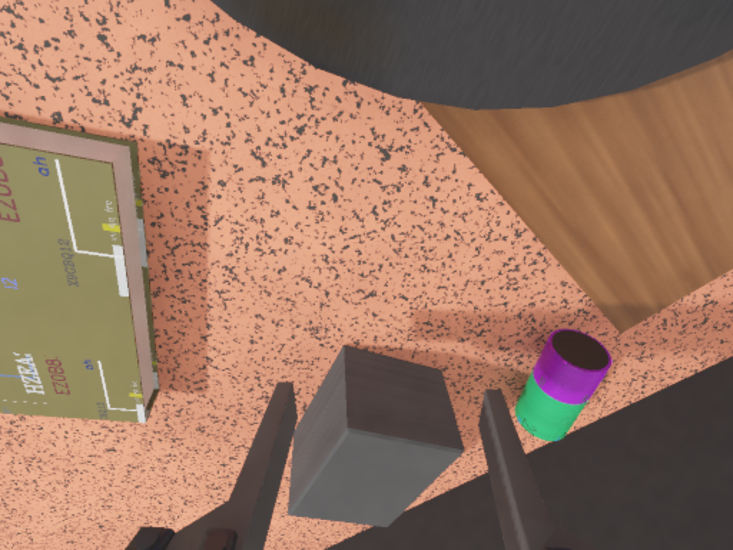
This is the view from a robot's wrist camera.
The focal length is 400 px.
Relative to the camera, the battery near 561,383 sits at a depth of 6.8 in.
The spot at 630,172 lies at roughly 5.5 in from the camera.
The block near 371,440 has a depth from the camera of 5.9 in.
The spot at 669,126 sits 5.2 in from the camera.
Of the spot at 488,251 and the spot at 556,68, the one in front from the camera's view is the spot at 556,68.
